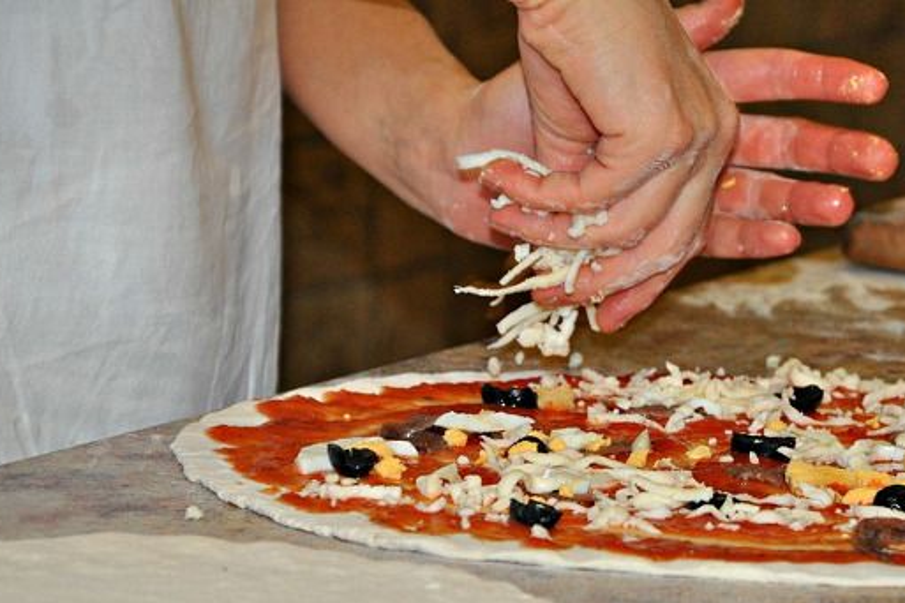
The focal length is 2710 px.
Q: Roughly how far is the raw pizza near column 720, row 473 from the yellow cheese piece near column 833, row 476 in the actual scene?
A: 45 millimeters
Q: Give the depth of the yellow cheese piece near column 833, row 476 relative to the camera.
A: 997 millimeters
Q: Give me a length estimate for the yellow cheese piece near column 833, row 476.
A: 38 millimeters
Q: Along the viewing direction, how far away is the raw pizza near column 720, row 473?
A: 1016 millimeters
